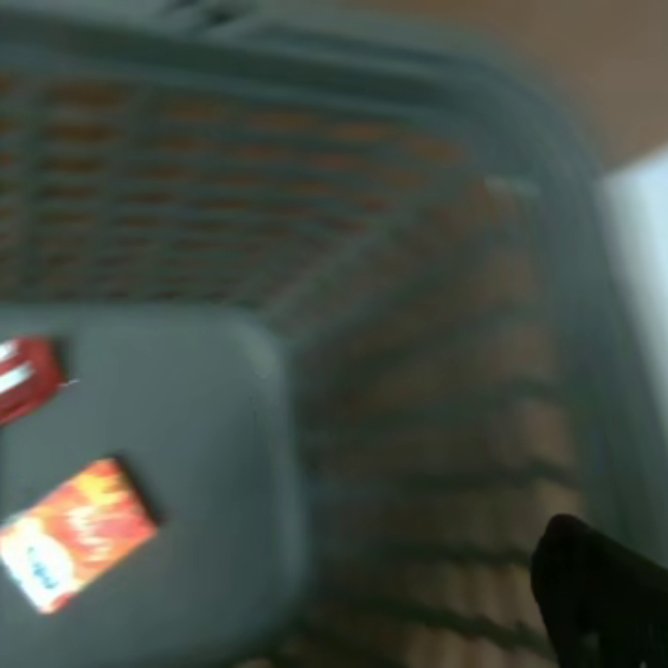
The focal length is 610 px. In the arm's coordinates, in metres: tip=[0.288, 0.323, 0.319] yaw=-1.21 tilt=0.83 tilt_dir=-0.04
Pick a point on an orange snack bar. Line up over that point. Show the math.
Orange snack bar: pixel (71, 537)
Going straight down, the gripper lands at: (52, 523)
Gap right in the image ~ 0.012 m
Gap up in the image ~ -0.008 m
Image right, in the arm's axes = (cos(yaw), sin(yaw)) = (cos(-1.21), sin(-1.21)) = (0.353, -0.936)
Image up, in the arm's axes = (-sin(yaw), cos(yaw)) = (0.936, 0.353)
Move = gap right * image right + gap up * image up = 0.012 * (0.353, -0.936) + (-0.008) * (0.936, 0.353) = (-0.003, -0.014) m
Target = tip + move = (0.288, 0.323) + (-0.003, -0.014) = (0.285, 0.309) m
Distance to move = sqrt((-0.003)**2 + (-0.014)**2) = 0.014 m
Lined up before the move (within 0.02 m)? 0.014 < 0.02, so yes
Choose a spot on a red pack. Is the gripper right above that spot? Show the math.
Red pack: pixel (10, 379)
Going straight down, the gripper lands at: (52, 523)
Gap right in the image ~ -0.032 m
Gap up in the image ~ 0.083 m
Image right, in the arm's axes = (cos(yaw), sin(yaw)) = (cos(-1.21), sin(-1.21)) = (0.353, -0.936)
Image up, in the arm's axes = (-sin(yaw), cos(yaw)) = (0.936, 0.353)
Move = gap right * image right + gap up * image up = -0.032 * (0.353, -0.936) + 0.083 * (0.936, 0.353) = (0.066, 0.059) m
Target = tip + move = (0.288, 0.323) + (0.066, 0.059) = (0.354, 0.382) m
Distance to move = sqrt(0.066**2 + 0.059**2) = 0.089 m
Lined up (within 0.02 m)? 0.089 >= 0.02, so no
